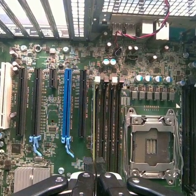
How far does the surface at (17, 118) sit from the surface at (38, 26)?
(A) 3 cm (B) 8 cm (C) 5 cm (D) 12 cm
D
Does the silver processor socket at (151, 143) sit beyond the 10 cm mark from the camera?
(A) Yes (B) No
A
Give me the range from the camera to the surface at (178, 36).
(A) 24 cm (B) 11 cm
A
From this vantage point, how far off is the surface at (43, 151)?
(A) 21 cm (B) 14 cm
A
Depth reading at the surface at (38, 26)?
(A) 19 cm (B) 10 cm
A
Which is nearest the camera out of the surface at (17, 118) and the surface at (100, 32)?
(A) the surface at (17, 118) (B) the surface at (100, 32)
A
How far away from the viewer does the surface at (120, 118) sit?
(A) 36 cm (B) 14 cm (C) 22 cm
C
